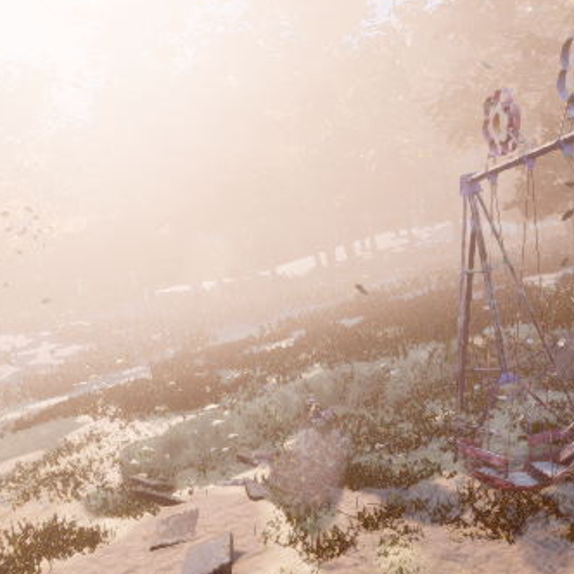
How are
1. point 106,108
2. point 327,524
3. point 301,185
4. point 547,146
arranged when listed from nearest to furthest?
point 547,146
point 327,524
point 106,108
point 301,185

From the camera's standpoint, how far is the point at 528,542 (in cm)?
924

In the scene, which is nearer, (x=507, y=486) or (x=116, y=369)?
(x=507, y=486)

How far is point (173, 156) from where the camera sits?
2356 inches

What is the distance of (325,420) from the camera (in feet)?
58.8

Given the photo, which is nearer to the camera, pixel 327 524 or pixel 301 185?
pixel 327 524

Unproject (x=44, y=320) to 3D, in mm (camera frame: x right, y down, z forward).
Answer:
(-27251, 3938, 60132)

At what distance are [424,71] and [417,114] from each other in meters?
15.7

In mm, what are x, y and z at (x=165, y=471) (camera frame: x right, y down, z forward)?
(-3849, 5812, 16585)

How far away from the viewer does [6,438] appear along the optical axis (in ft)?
76.5

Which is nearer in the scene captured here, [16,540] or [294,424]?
[16,540]

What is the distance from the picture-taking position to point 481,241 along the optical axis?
1258 cm

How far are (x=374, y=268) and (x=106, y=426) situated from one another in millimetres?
63046

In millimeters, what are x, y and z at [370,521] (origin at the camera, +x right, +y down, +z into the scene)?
(1616, 4592, 10434)

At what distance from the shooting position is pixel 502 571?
29.0ft

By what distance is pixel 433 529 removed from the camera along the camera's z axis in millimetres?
9991

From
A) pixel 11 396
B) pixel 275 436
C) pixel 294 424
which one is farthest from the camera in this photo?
pixel 11 396

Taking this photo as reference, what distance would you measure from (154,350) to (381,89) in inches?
1510

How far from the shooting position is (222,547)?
35.1ft

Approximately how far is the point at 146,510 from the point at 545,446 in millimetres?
9831

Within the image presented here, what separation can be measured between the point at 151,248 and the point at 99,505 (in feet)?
181

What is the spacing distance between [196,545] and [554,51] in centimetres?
4187

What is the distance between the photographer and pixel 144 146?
61.7 meters
